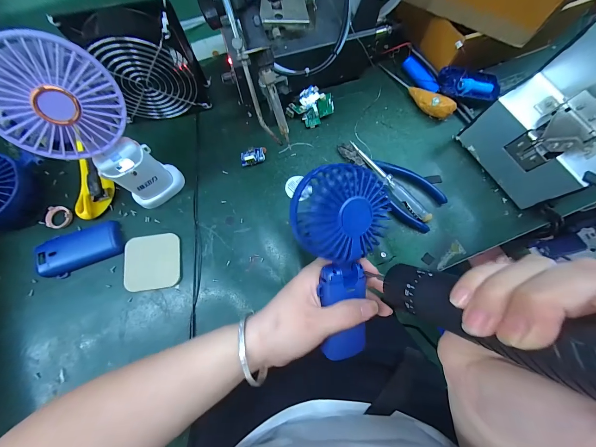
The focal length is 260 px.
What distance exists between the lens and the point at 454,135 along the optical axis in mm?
354

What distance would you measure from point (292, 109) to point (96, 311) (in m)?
0.346

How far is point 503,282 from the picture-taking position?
130 millimetres

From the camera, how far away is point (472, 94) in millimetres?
349

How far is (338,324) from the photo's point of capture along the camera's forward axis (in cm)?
22.8

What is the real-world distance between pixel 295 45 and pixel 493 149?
269mm

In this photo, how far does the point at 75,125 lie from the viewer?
208 mm

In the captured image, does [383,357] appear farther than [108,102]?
Yes

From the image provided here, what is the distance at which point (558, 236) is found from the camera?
0.613 metres

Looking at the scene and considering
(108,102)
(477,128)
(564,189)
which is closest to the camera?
(108,102)

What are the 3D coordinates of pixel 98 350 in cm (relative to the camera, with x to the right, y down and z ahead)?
(-22.4, 14.2, 29.0)

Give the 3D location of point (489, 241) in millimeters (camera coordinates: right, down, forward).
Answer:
(240, 23, 324)

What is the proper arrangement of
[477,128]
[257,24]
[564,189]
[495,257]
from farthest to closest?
[495,257] → [477,128] → [564,189] → [257,24]

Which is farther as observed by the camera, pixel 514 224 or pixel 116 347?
pixel 514 224

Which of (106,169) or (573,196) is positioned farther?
(573,196)

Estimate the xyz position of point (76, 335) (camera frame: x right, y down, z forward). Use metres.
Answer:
(-0.251, 0.126, 0.293)

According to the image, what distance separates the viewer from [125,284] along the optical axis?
304 millimetres

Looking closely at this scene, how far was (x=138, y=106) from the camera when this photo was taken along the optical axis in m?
0.334

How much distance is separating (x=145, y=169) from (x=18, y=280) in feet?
0.688

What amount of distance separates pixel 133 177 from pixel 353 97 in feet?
0.989

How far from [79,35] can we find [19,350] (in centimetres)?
35.0

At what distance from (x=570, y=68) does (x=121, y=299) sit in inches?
21.19

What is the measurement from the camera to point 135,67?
29.3cm
